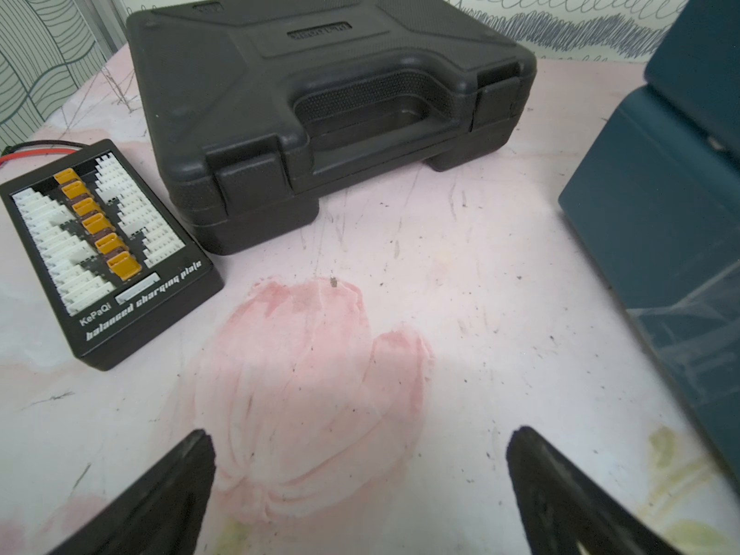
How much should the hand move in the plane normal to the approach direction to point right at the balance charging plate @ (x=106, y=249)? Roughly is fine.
Left: 13 cm / up: 2 cm.
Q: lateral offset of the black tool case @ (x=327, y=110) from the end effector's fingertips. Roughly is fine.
Left: 2 cm.
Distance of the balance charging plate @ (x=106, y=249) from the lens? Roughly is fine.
16 cm.
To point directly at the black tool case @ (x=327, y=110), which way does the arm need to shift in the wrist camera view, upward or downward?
Up.
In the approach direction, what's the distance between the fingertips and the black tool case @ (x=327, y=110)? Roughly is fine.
15 cm.
